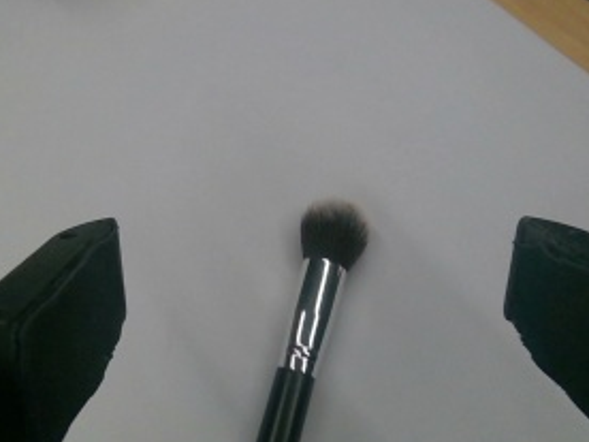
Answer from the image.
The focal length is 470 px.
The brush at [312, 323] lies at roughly 200 mm from the camera.
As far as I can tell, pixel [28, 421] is 61 mm from the camera.
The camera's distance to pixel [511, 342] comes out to 224 mm.
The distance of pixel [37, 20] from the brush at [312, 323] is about 266 mm.
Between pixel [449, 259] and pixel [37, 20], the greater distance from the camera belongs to pixel [37, 20].
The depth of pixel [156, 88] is 276 mm.
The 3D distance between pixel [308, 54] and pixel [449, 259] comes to 158 mm.
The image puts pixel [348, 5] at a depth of 328 mm.
